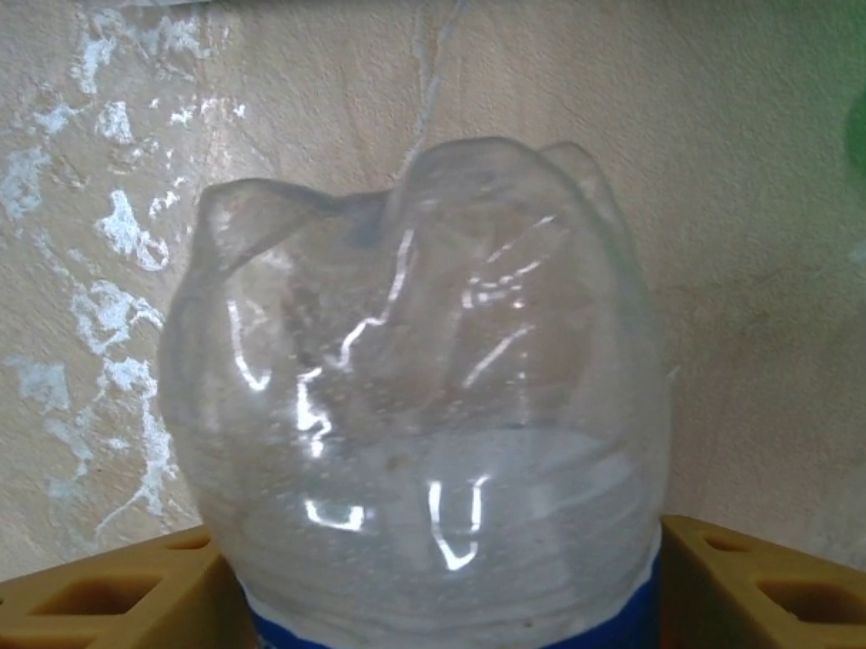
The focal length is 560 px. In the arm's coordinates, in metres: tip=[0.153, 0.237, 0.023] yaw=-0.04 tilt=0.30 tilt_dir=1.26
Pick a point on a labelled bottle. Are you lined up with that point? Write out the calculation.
Labelled bottle: pixel (480, 538)
Going straight down, the gripper lands at: (457, 541)
Error right in the image ~ 0.000 m
Error up in the image ~ 0.017 m
Image right, in the arm's axes = (cos(yaw), sin(yaw)) = (cos(-0.04), sin(-0.04)) = (0.999, -0.040)
Image up, in the arm's axes = (-sin(yaw), cos(yaw)) = (0.040, 0.999)
Move = error right * image right + error up * image up = 0.000 * (0.999, -0.040) + 0.017 * (0.040, 0.999) = (0.001, 0.017) m
Target = tip + move = (0.153, 0.237) + (0.001, 0.017) = (0.154, 0.254) m
Distance to move = sqrt(0.001**2 + 0.017**2) = 0.017 m
Lined up (within 0.02 m)? 0.017 < 0.02, so yes
